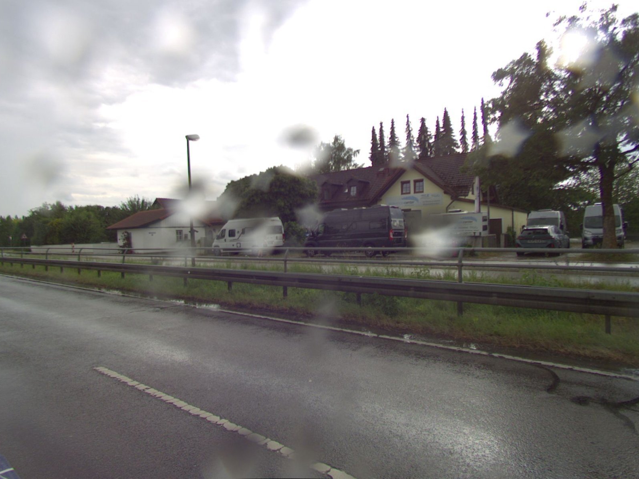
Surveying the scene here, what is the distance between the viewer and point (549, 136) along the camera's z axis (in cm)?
1666

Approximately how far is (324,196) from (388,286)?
109 ft

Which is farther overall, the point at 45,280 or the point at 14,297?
the point at 45,280

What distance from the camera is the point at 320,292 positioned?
8.89 m

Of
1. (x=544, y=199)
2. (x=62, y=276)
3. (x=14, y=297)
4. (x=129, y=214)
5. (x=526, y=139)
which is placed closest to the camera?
(x=14, y=297)

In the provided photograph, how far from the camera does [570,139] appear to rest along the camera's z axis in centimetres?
1599

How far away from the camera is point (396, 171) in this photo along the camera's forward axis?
39.1 metres

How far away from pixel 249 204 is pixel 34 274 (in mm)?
15518

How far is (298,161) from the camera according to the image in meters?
67.4

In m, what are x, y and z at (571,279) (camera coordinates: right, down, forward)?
(5.04, 0.78, 8.44)

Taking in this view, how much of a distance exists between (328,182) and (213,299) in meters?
31.0

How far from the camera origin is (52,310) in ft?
27.6

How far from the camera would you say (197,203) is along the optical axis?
197 ft

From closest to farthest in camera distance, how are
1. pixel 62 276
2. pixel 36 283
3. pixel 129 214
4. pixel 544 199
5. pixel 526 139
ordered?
pixel 36 283
pixel 62 276
pixel 526 139
pixel 544 199
pixel 129 214

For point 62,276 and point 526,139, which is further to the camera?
point 526,139

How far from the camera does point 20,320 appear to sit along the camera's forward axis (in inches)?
293

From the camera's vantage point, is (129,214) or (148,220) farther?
(129,214)

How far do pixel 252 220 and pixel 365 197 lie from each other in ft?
44.7

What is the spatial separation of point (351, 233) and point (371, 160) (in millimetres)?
33622

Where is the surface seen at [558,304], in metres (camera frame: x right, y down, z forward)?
(3.33, 0.89, 5.86)

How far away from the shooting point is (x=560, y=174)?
21.4m

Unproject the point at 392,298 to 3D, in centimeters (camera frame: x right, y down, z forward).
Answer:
(130, 104, 731)

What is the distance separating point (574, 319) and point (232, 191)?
28.7 meters
